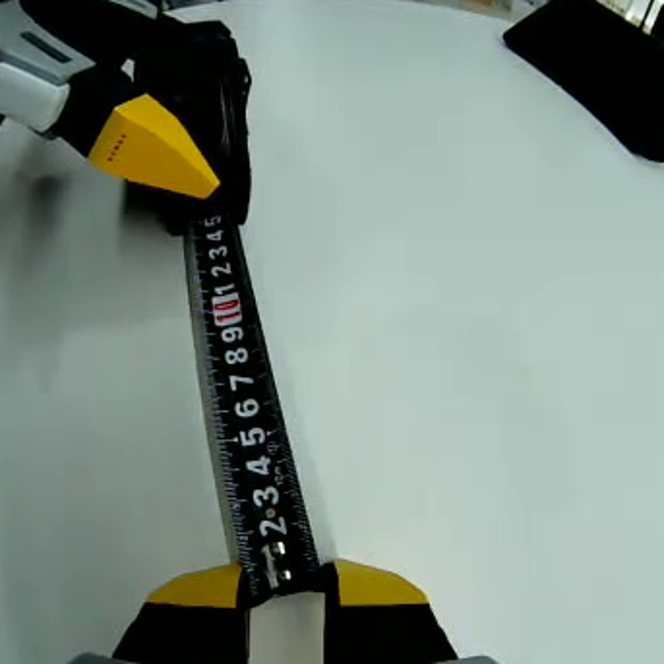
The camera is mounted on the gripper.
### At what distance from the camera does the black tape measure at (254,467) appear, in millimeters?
Roughly 117 mm.

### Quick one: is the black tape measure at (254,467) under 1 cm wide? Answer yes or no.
No

